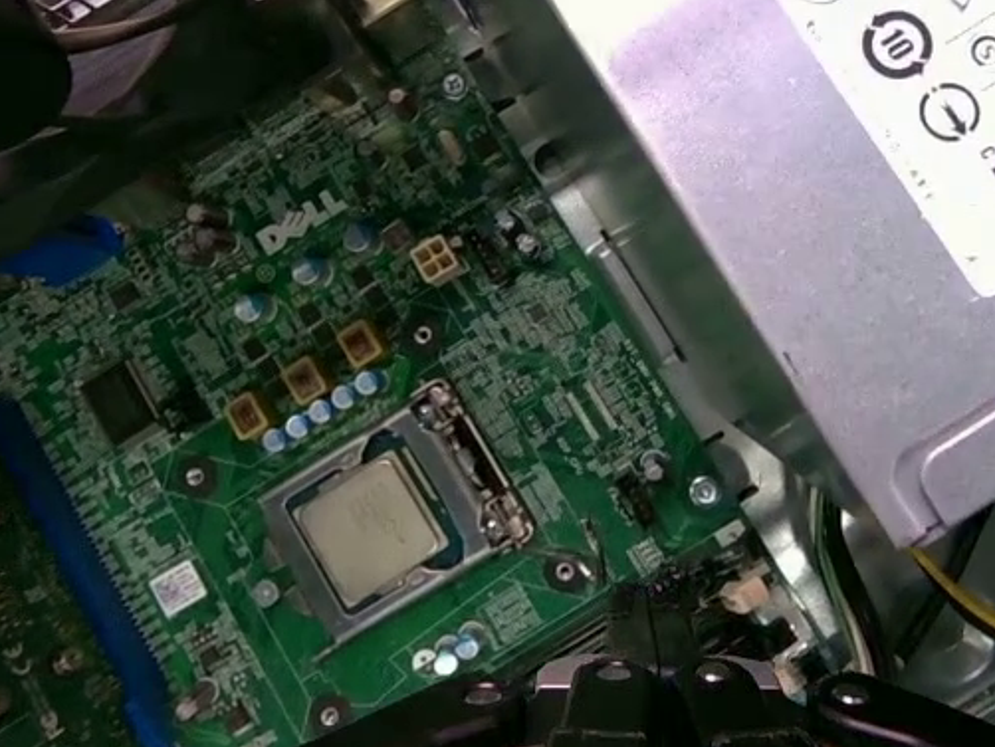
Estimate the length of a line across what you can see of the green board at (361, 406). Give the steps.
Real size ≈ 15.7 cm
Endpoints: (102, 548), (594, 280)
Size in pixels = √((594 − 102)² + (548 − 280)²) = 560 px
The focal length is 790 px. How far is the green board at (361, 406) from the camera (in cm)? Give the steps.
Depth = focal length × real size / size in pixels = 790 × 15.7 / 560 = 22.1 cm
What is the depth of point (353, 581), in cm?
21.0
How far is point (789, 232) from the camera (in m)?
0.075
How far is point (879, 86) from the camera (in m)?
0.076
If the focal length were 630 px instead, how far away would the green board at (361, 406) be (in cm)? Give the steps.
Depth = focal length × real size / size in pixels = 630 × 15.7 / 560 = 17.7 cm
